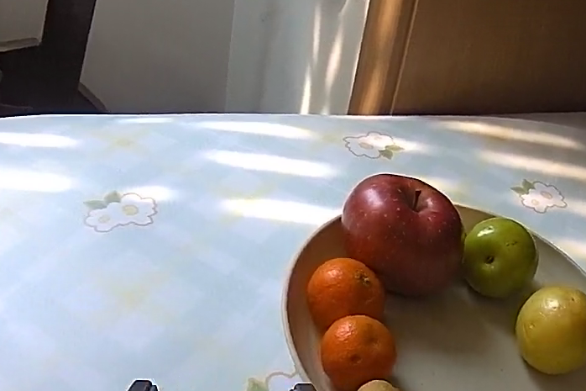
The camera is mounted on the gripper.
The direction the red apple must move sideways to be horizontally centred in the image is left.
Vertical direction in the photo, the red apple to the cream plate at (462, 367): down.
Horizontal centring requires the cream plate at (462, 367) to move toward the left.
